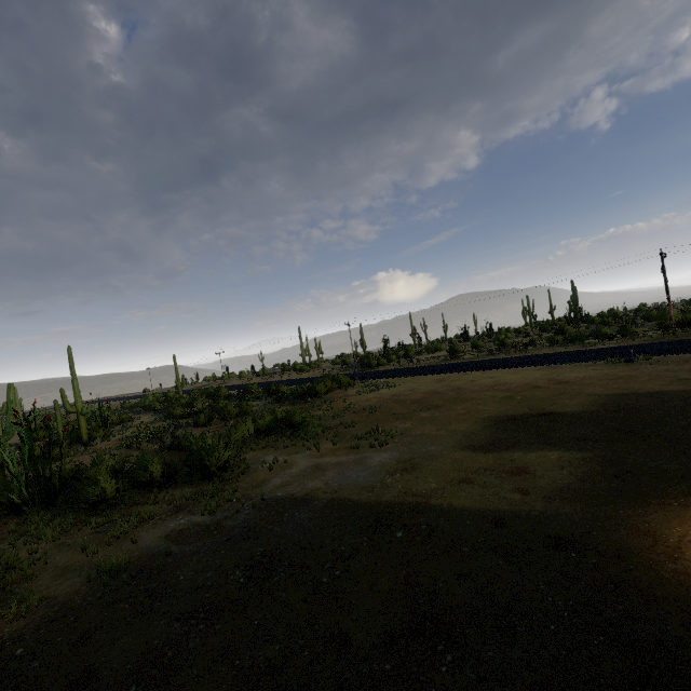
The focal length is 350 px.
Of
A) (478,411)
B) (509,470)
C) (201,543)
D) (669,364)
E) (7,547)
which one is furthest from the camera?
(669,364)

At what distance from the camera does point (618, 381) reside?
67.9ft

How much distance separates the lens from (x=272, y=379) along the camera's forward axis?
7188 centimetres

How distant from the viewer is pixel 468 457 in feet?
44.8

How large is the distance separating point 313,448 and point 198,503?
21.6 feet

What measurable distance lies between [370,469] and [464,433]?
17.2 ft

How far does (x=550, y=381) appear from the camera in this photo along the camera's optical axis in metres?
23.9

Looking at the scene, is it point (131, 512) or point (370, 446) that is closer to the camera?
point (131, 512)

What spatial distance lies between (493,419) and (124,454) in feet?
84.8

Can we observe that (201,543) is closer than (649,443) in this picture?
Yes

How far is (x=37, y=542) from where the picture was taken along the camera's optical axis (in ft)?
43.5

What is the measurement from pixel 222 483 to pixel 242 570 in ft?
26.4

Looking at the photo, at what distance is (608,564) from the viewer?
6895 millimetres

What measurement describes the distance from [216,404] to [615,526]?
116 feet

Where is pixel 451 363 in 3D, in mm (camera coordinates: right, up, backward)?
(13294, -2227, -43188)

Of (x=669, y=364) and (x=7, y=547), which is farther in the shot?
(x=669, y=364)

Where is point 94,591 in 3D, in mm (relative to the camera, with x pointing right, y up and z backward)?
(-6891, -6743, -9484)

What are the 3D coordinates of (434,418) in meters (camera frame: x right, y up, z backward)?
(5.28, -4.32, -20.48)

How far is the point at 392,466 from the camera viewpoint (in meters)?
14.2

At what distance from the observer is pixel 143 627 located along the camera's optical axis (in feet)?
25.1

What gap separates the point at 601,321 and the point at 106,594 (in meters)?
66.2

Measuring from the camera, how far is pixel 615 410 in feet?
52.0

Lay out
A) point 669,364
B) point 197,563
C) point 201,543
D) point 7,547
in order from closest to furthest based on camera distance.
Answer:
1. point 197,563
2. point 201,543
3. point 7,547
4. point 669,364
